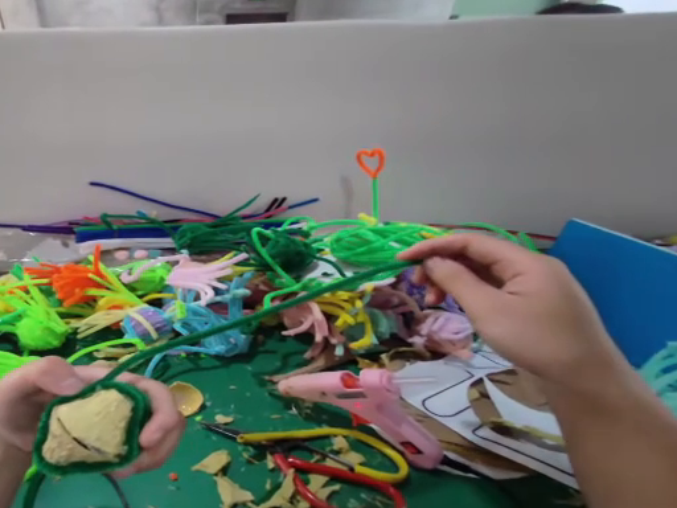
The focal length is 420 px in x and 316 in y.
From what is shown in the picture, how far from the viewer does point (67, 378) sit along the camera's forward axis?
15.5cm

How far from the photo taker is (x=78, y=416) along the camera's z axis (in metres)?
0.140

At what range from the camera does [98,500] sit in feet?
0.821

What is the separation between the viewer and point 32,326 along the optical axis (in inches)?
14.14

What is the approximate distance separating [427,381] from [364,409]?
0.120m

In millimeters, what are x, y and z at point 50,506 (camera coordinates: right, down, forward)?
(-196, 242, 234)

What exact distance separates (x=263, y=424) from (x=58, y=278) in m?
0.291

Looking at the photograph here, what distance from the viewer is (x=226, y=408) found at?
369mm

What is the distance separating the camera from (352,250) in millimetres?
465

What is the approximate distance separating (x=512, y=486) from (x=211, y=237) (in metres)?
0.400

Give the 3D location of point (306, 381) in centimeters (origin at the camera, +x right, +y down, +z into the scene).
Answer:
(-2.6, 14.4, 36.4)

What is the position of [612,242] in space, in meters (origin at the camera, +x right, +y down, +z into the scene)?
(0.271, -0.011, 0.595)

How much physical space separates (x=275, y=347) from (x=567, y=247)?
37.3 centimetres

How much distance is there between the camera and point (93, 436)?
0.137 m

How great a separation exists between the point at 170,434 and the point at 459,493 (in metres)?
0.270

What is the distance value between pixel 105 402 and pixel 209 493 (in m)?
0.203

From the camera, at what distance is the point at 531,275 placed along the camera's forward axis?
0.849 feet

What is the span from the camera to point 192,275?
43.9 centimetres
